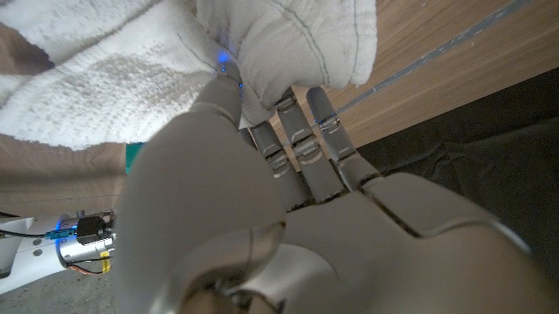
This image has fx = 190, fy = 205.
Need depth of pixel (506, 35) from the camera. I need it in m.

0.211 m

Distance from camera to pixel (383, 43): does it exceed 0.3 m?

no

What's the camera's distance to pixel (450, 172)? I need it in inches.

15.6 in

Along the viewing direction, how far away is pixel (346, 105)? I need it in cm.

29.0 cm

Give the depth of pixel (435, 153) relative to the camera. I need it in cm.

41.5 cm

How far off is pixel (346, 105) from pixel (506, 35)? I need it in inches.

6.8 in

